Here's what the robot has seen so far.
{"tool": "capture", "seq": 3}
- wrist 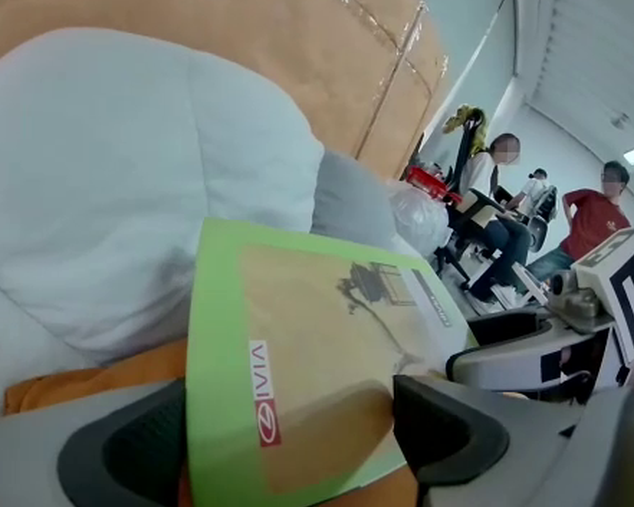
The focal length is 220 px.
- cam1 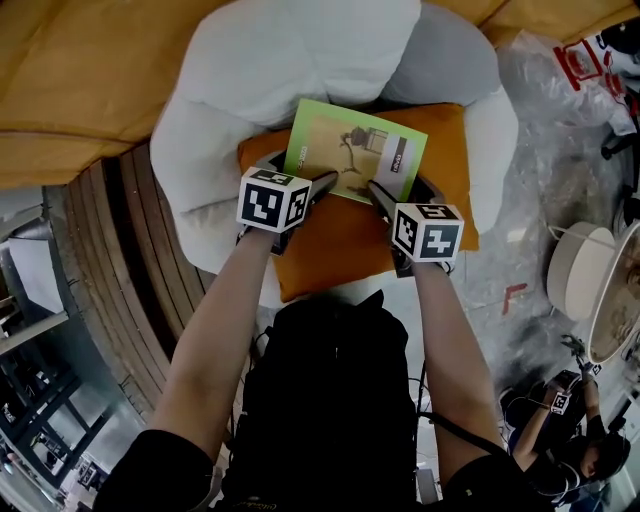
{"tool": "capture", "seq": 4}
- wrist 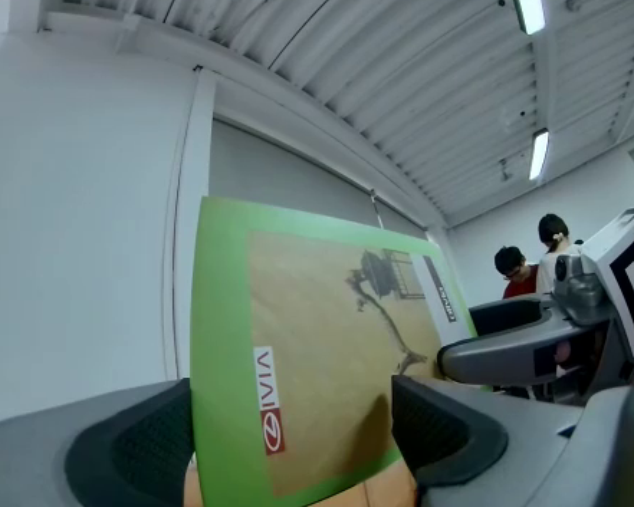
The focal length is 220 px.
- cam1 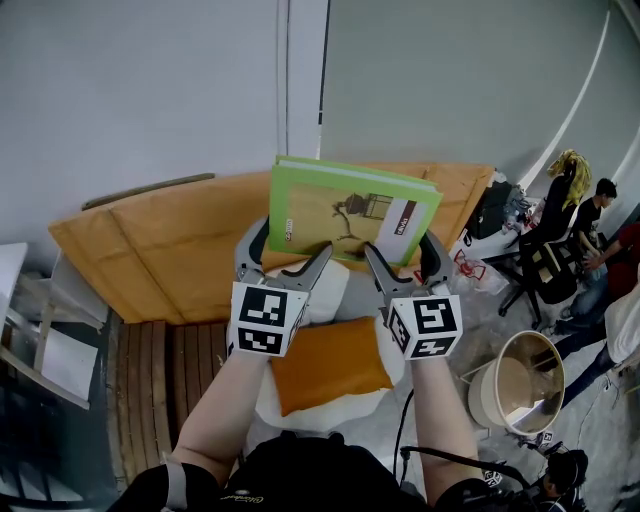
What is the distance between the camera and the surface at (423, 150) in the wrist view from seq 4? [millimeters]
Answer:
2127mm.
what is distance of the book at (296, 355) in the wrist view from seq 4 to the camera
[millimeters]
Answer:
78mm.
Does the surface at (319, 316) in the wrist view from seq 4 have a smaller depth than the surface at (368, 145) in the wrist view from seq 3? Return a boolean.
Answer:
True
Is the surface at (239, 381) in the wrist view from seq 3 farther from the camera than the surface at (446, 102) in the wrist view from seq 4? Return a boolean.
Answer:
False
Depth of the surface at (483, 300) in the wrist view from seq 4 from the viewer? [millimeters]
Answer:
3146mm.
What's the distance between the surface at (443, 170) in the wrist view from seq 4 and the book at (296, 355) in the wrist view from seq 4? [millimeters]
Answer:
3085mm.
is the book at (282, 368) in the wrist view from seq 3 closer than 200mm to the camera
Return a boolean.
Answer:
True
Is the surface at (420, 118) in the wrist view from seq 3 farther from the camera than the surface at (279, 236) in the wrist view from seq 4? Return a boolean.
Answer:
True
